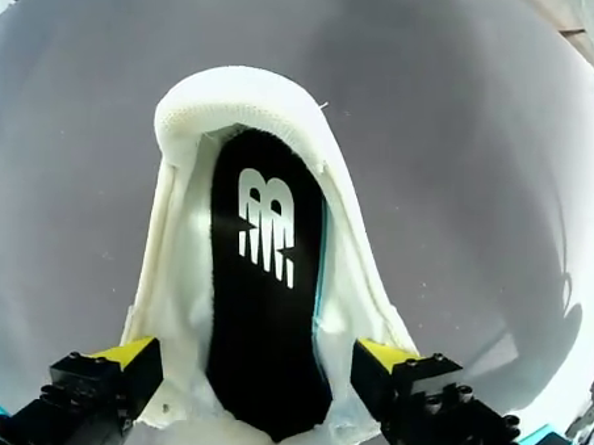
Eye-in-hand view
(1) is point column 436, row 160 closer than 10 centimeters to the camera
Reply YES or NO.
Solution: NO
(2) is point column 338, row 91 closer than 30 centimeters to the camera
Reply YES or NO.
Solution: YES
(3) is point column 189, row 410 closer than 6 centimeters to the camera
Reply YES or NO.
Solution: NO
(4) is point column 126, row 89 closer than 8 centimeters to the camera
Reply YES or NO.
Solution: NO
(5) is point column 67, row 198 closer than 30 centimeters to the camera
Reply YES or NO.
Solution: YES
